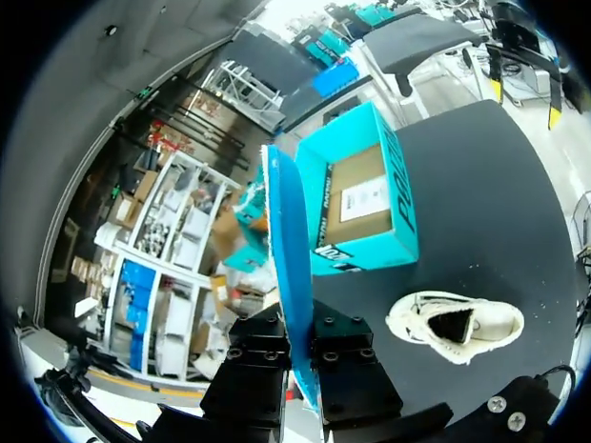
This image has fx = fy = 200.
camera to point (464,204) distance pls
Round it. ~1ft
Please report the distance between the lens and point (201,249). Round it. ~6ft
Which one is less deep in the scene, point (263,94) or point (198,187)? point (198,187)
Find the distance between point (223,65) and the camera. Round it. ~9ft
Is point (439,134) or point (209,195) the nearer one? point (439,134)
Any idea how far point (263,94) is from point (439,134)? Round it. ~12ft
